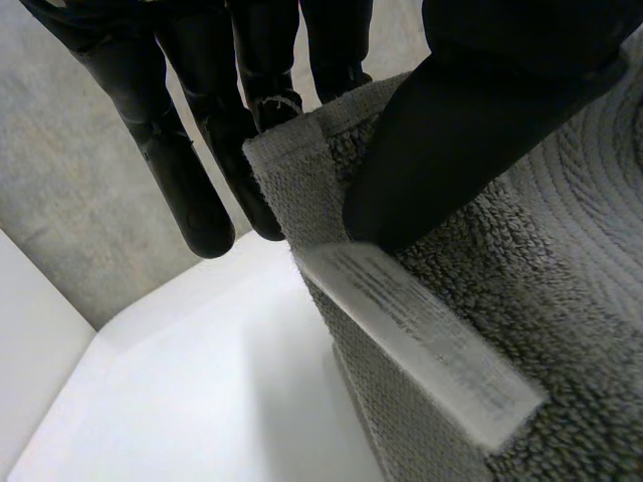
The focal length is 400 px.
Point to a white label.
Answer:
(422, 332)

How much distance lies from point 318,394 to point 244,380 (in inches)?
2.59

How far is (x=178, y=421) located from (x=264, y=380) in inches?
2.50

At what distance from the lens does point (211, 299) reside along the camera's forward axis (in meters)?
0.392

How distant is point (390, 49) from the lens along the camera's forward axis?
1.703 feet

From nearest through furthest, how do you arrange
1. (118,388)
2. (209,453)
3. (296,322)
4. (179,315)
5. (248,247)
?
1. (209,453)
2. (296,322)
3. (118,388)
4. (179,315)
5. (248,247)

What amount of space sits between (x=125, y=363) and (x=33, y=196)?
0.256 meters

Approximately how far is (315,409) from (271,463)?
0.101ft

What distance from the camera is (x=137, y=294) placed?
0.529 metres

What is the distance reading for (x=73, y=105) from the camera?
1.488 ft

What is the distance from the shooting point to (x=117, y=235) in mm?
505

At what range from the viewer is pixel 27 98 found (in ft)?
1.448

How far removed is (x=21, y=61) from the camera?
431 millimetres

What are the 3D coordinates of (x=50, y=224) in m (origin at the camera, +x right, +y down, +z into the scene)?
(-0.335, -0.025, 0.482)

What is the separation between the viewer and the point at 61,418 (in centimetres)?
33.7

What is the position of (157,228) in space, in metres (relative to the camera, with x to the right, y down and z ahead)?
(-0.216, -0.021, 0.514)

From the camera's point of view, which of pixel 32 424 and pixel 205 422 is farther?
pixel 32 424

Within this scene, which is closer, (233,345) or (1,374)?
(233,345)
